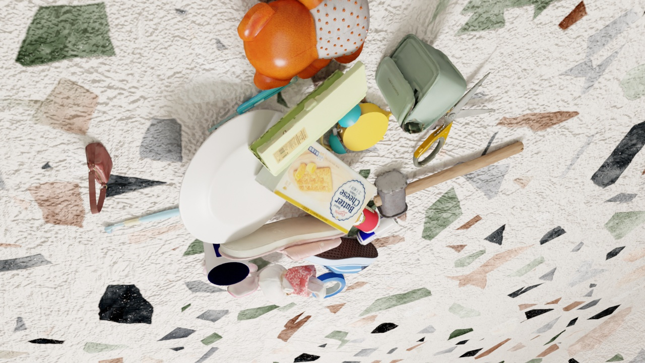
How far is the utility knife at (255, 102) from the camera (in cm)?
70.5
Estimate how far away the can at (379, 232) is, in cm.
102.6
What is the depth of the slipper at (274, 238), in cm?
87.1
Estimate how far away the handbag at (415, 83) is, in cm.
68.8
